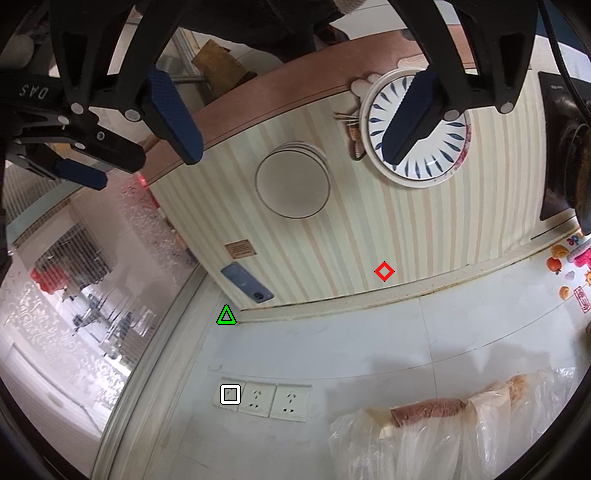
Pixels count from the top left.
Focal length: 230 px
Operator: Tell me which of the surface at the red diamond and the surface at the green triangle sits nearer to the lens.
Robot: the surface at the red diamond
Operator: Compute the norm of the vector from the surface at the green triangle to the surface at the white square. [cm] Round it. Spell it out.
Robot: thirty centimetres
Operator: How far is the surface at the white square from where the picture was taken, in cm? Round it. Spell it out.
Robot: forty-five centimetres
